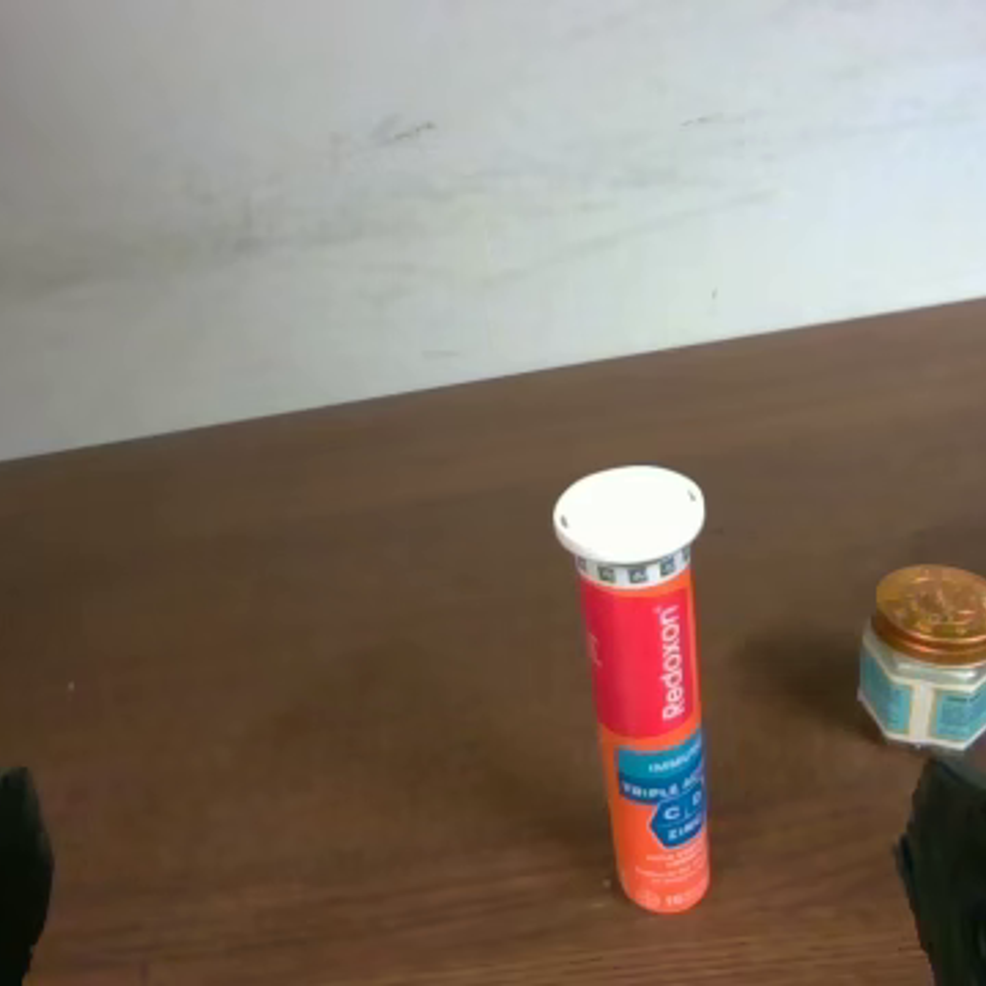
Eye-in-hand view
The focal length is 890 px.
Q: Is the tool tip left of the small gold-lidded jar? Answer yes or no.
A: yes
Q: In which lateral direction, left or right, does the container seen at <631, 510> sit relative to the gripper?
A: right
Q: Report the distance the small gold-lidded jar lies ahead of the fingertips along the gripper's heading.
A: 153 mm
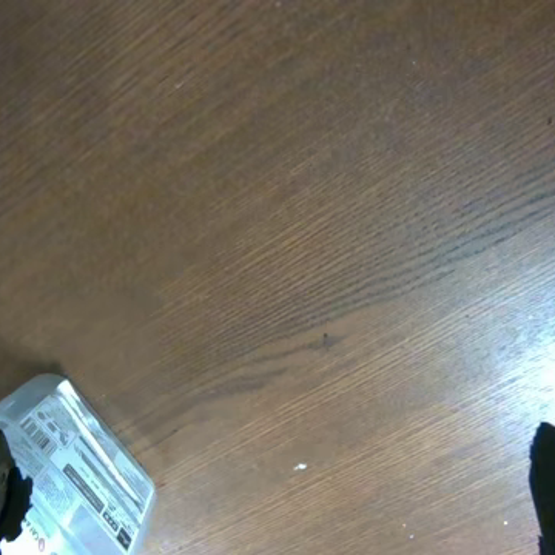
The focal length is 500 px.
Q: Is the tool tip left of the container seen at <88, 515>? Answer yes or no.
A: no
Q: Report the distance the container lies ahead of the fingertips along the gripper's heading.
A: 107 mm
